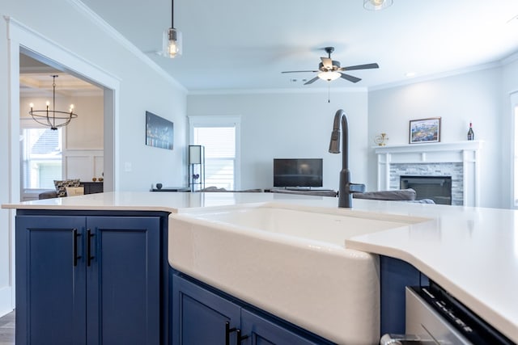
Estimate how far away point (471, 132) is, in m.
5.125
